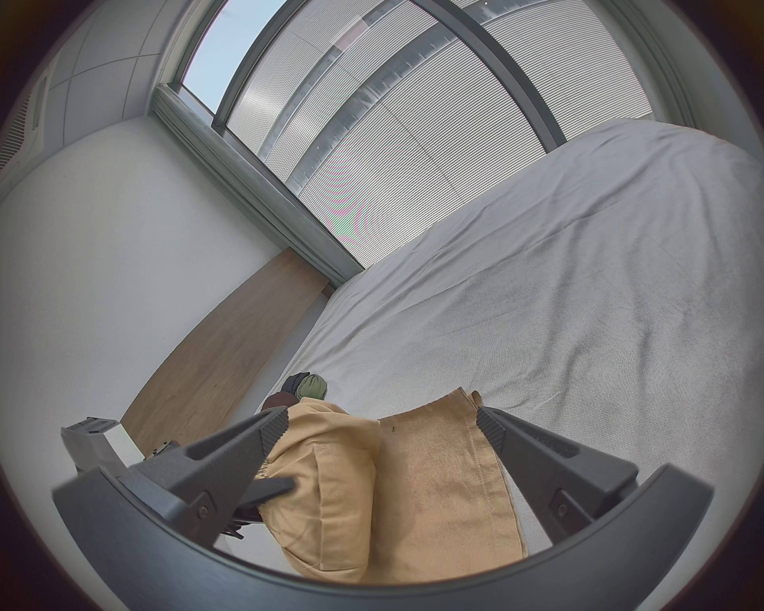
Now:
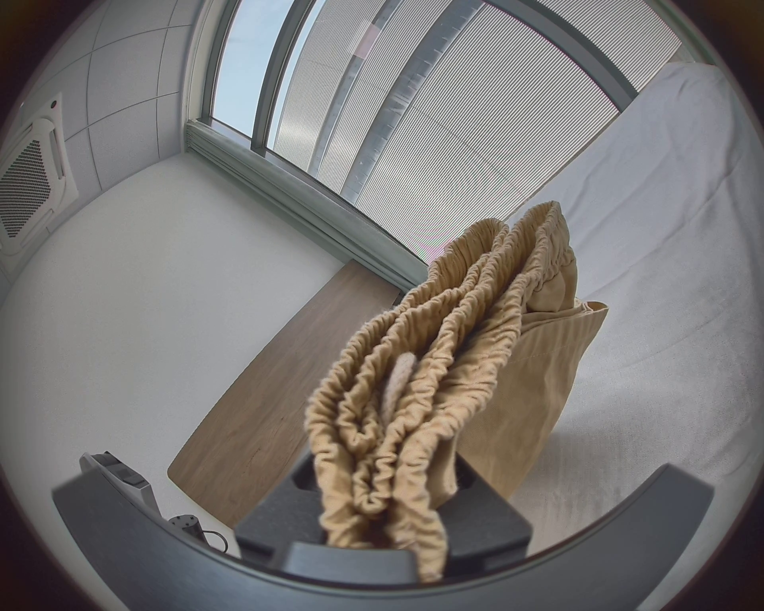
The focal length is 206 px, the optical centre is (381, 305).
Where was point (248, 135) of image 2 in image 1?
[212, 111]
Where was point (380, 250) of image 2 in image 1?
[315, 242]
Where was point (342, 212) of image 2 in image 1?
[285, 203]
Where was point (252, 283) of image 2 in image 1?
[194, 260]
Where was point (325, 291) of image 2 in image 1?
[260, 274]
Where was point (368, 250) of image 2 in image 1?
[304, 241]
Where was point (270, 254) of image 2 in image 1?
[213, 233]
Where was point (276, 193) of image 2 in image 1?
[227, 175]
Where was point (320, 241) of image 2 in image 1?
[262, 226]
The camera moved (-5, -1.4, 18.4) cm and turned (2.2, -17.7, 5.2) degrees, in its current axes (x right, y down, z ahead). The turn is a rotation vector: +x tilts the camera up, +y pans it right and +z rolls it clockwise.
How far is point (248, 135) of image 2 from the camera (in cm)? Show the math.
In image 1: (212, 111)
Lens distortion: too large to triangulate
Depth by eye ≈ 118.9 cm
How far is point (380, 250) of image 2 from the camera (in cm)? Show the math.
In image 1: (315, 242)
Lens distortion: small
Without the rotation = (315, 242) rotated by (-2.2, 17.7, -5.2) degrees = (376, 257)
Parallax in y = 257 − 250 = 7 px, too small to triangulate
Depth by eye ≈ 119.5 cm
